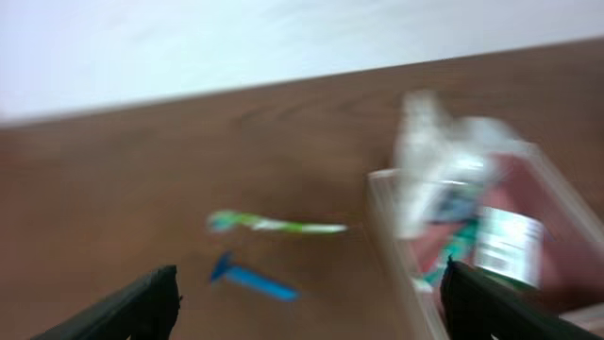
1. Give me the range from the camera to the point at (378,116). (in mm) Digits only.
535
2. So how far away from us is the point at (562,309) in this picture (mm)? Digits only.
336
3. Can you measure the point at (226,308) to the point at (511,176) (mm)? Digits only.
407
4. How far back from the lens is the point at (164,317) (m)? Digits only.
0.093
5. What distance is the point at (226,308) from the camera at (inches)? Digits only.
14.8
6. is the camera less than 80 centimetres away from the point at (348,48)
yes
